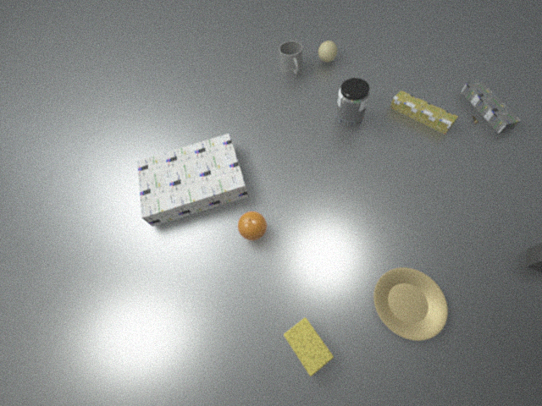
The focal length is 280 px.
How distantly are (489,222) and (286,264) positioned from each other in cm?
50.4

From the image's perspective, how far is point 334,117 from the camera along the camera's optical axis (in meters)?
0.879

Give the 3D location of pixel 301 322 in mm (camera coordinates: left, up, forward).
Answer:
(-63, -251, 577)

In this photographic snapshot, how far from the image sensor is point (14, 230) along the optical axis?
2.628ft

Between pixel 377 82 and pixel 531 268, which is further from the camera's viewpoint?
pixel 377 82

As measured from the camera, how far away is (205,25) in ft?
3.944

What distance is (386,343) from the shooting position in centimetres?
57.3

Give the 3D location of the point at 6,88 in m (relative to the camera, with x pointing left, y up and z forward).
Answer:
(1.091, 0.473, 1.136)

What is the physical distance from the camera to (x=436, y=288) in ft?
1.962

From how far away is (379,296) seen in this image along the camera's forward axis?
1.984 ft

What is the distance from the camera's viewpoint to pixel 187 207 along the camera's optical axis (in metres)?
0.730

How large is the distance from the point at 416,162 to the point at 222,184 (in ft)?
1.771

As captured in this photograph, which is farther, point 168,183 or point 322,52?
point 322,52

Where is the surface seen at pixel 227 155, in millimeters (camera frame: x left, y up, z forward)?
(123, 135, 775)

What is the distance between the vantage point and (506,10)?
3.412ft

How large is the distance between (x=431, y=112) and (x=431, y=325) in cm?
58.3

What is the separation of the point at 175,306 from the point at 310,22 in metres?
1.167

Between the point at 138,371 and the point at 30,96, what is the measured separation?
3.752ft

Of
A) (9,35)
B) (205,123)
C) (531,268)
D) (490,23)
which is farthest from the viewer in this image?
(9,35)

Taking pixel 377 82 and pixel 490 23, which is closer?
pixel 377 82

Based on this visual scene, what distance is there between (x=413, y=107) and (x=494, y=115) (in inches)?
8.55

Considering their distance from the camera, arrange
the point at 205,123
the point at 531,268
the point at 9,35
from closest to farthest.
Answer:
the point at 531,268
the point at 205,123
the point at 9,35

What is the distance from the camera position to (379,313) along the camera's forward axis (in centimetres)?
58.6
